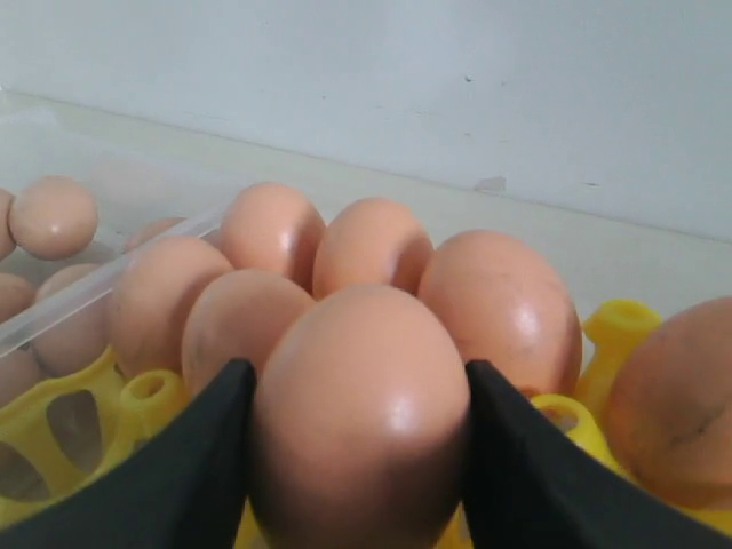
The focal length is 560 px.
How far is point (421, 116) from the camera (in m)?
0.341
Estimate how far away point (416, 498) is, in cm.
9.1
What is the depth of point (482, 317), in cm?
15.3
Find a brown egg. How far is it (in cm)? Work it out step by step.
Location: (359, 411)
Edges: (253, 414), (467, 419)
Span in pixels = sqrt((467 - 253)^2 + (419 - 414)^2) = 214 px
Real span: about 3.7 cm
Distance = focal length * real span / span in pixels = 560 * 3.7 / 214 = 9.7 cm
